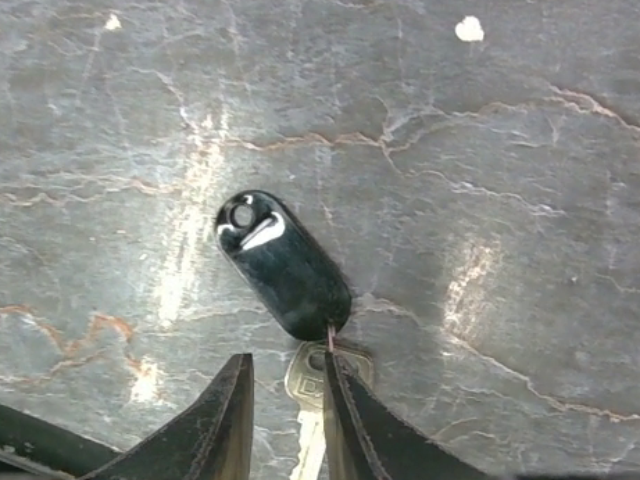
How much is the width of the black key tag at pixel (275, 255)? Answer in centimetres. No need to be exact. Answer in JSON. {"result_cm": 2}
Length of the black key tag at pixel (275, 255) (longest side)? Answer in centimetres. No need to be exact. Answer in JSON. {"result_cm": 5}
